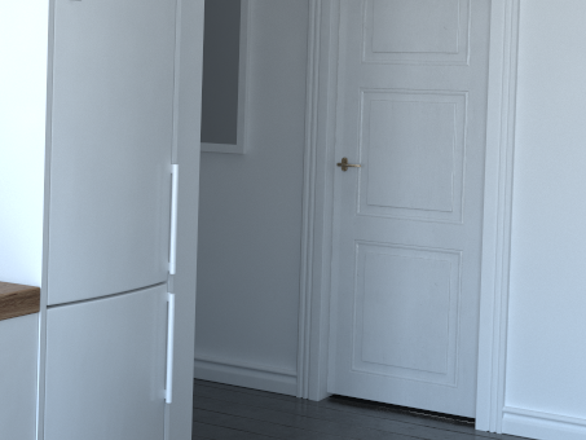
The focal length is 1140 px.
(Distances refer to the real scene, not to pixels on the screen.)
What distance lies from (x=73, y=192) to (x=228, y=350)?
2.51m

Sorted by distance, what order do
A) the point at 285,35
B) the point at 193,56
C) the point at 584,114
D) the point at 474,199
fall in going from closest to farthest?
the point at 193,56 < the point at 584,114 < the point at 474,199 < the point at 285,35

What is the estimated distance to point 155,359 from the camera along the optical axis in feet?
12.5

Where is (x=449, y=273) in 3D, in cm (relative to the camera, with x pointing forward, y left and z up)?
(517, -71, -24)

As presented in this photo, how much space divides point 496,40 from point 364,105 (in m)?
0.75

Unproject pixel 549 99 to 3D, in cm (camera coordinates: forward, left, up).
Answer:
(481, -110, 52)

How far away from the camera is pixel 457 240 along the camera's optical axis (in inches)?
202

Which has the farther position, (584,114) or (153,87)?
(584,114)

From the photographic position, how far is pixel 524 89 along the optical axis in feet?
15.9

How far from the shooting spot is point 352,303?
214 inches

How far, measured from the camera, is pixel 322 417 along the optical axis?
522cm

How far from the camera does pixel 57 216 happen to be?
335 cm

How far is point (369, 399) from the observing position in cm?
544

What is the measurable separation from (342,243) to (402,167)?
489mm

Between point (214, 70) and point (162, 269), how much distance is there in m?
2.07

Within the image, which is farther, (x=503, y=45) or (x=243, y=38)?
(x=243, y=38)

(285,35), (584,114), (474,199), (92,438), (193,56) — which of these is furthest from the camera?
(285,35)

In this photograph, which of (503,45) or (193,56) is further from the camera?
(503,45)

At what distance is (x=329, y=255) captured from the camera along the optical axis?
5464mm

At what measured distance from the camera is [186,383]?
13.5 ft

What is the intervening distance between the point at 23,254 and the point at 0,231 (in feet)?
0.36

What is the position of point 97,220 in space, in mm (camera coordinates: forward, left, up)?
(3472, 586, 1)

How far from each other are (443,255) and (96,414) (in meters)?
2.12
